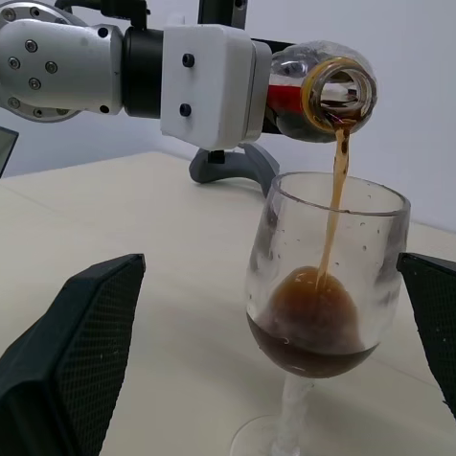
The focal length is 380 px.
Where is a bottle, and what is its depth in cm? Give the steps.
Pixel: (322, 85)
Endpoints: (316, 141), (329, 42)
Apparent span = sqrt((329 - 316)^2 + (141 - 42)^2) = 100 px
Actual span ≈ 4.4 cm
Depth = focal length * actual span / apparent span = 380 * 4.4 / 100 = 16.7 cm
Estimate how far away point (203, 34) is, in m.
0.150
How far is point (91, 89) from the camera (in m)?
0.197
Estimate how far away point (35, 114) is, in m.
0.207
